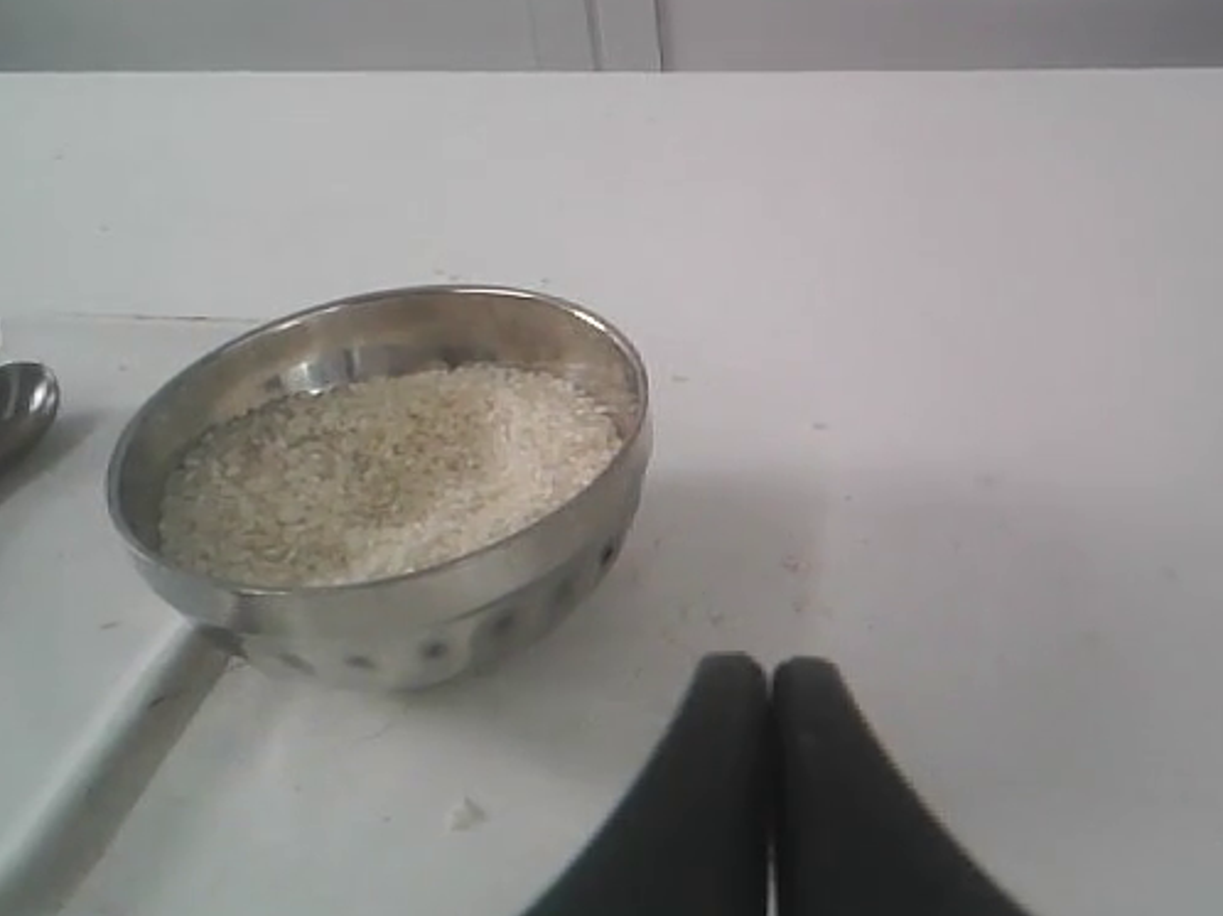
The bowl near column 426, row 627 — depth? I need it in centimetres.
30.7 cm.
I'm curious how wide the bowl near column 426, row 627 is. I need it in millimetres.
139 mm.
